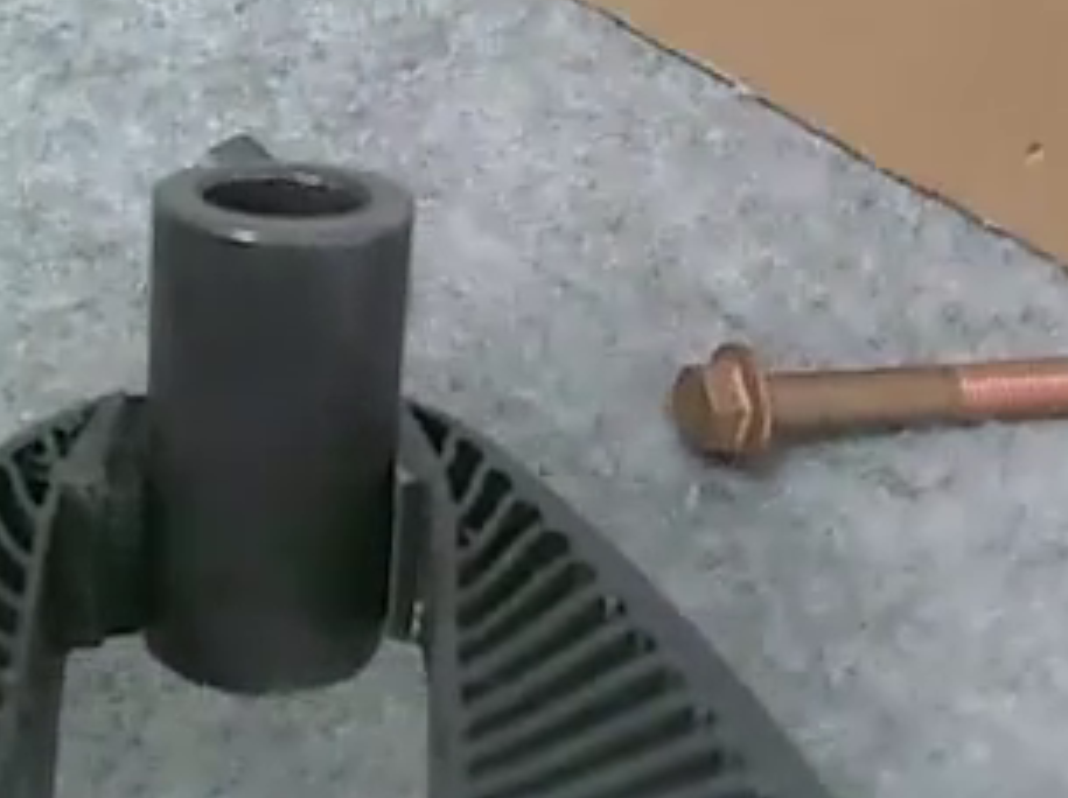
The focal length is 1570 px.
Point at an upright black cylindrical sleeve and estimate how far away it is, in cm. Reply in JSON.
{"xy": [285, 344], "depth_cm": 11.5}
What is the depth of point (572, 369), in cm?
27.4
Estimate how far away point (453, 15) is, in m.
0.321
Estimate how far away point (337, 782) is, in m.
0.231
